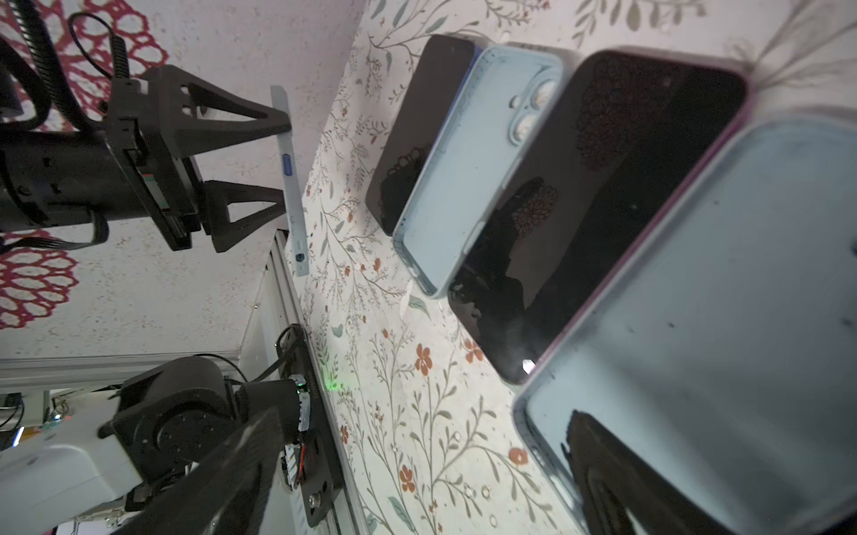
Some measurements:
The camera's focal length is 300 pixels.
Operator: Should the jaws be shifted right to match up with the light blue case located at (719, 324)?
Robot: Yep.
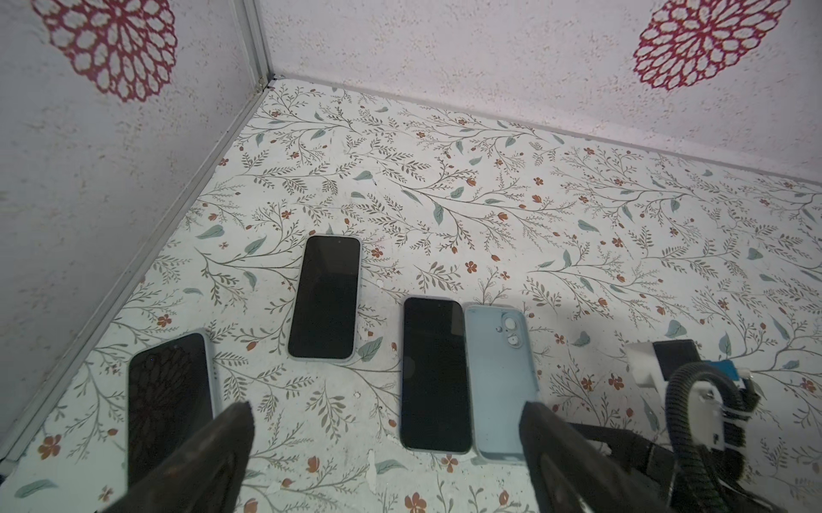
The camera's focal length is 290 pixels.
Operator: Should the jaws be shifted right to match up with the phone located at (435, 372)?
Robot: Yep.
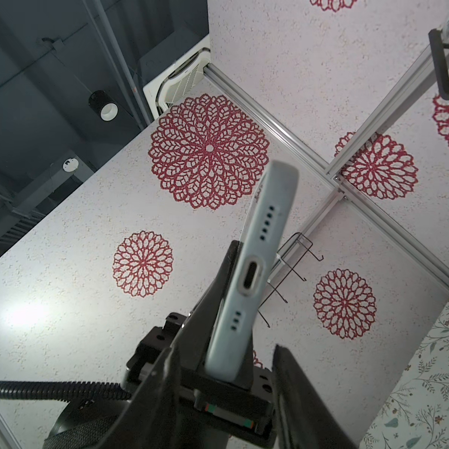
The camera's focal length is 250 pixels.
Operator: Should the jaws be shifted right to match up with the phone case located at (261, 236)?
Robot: Yep.
